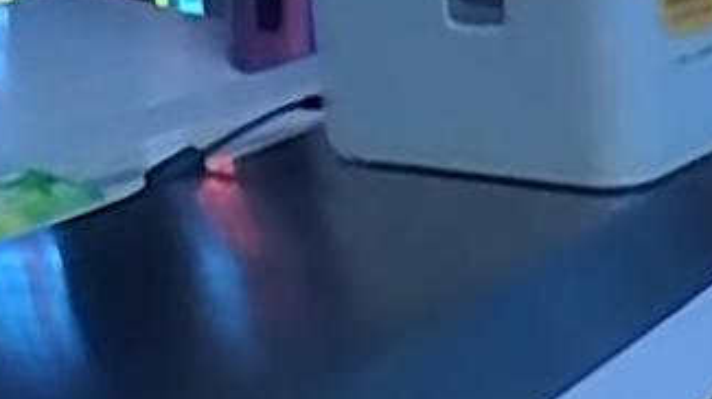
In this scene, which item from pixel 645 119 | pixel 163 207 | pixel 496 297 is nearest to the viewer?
pixel 496 297

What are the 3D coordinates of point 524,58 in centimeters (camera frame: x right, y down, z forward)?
(5.9, -5.0, 53.7)

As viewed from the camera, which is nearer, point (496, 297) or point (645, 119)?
point (496, 297)

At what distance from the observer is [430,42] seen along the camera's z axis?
1.857 feet

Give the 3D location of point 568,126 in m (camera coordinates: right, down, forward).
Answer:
(0.075, -0.026, 0.540)

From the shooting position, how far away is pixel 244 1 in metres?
0.94

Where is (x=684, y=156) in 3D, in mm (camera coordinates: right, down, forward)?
(119, -16, 555)

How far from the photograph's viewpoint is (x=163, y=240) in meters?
0.61

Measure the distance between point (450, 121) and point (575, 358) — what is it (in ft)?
0.41

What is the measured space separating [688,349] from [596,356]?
4.5 cm

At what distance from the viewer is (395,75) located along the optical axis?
578mm

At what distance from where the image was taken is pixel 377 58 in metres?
0.58

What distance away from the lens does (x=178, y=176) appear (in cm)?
62.6

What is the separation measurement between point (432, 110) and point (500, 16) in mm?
44

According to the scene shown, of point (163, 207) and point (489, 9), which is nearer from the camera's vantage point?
point (489, 9)

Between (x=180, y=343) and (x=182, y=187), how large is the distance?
64 mm

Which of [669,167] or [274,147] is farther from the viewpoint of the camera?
[274,147]

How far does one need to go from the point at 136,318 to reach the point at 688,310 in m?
0.22

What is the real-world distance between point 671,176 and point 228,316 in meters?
0.20

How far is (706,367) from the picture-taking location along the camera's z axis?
0.50 metres

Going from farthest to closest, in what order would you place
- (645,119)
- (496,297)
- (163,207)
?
(163,207), (645,119), (496,297)

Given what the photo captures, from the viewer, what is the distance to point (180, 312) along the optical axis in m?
0.62

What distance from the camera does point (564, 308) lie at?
1.541 ft
